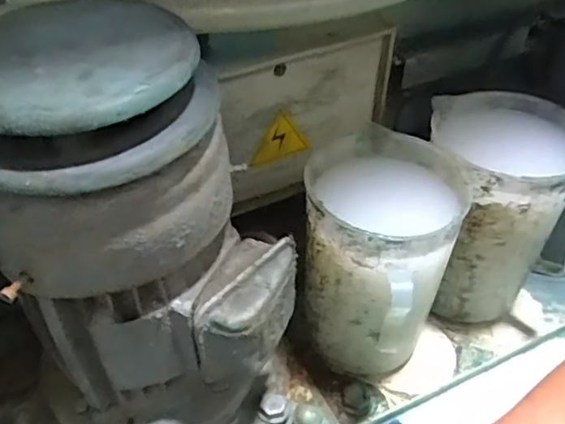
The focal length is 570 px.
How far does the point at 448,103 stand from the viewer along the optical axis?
0.547 meters

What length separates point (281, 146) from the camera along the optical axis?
0.587 m

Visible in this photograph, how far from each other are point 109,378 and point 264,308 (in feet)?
0.424

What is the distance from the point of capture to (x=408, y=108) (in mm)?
704

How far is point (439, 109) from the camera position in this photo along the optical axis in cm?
54.4

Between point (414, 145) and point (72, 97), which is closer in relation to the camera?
point (72, 97)

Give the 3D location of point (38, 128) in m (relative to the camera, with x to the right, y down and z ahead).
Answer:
(-0.117, -0.040, 0.269)

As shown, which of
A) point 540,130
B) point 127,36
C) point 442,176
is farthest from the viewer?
point 540,130

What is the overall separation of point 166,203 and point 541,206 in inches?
12.76

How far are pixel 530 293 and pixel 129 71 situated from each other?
51.2 centimetres

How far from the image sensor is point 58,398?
0.453 meters

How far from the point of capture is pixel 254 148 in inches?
22.57

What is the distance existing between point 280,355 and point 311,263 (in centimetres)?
11.4

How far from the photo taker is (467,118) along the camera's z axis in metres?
0.552

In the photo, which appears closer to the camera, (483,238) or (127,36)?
(127,36)

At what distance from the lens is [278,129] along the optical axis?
1.879ft

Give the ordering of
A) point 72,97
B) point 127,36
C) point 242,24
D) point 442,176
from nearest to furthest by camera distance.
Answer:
point 72,97, point 127,36, point 242,24, point 442,176

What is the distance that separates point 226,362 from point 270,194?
0.259 metres

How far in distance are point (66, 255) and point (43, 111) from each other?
8.7 cm

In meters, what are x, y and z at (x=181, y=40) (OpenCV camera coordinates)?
(-0.057, -0.096, 0.320)

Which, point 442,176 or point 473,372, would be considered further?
point 473,372

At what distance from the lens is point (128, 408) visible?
0.457 m

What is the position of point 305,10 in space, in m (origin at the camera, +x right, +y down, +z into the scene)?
(0.018, -0.157, 0.452)
